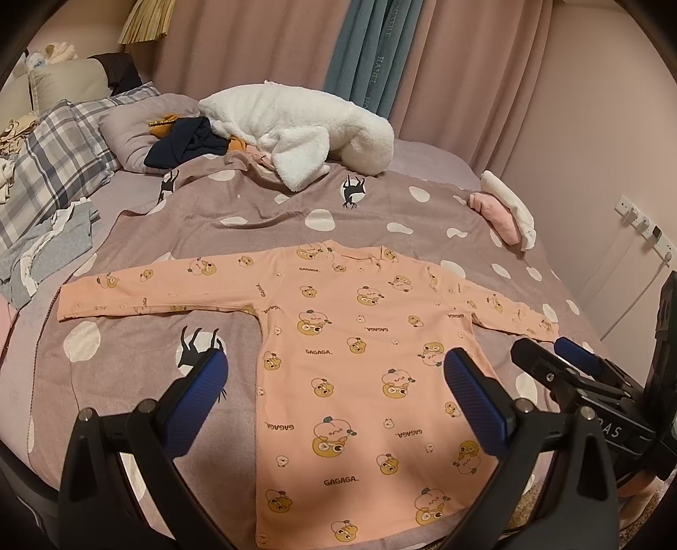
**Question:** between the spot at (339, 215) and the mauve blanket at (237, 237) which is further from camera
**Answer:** Measured from the camera, the farther of the spot at (339, 215) and the mauve blanket at (237, 237) is the spot at (339, 215).

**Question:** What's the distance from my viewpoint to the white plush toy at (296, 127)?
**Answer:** From the lens, the white plush toy at (296, 127) is about 57.8 centimetres away.

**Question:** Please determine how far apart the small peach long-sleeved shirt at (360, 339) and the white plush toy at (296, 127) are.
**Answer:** As the crow flies, the small peach long-sleeved shirt at (360, 339) to the white plush toy at (296, 127) is 53.7 centimetres.

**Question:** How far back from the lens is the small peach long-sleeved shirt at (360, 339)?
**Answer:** Measured from the camera, the small peach long-sleeved shirt at (360, 339) is 35.0 centimetres away.

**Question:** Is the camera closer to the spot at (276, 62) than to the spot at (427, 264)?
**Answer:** no

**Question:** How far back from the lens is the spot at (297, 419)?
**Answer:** The camera depth at the spot at (297, 419) is 24.6 centimetres.

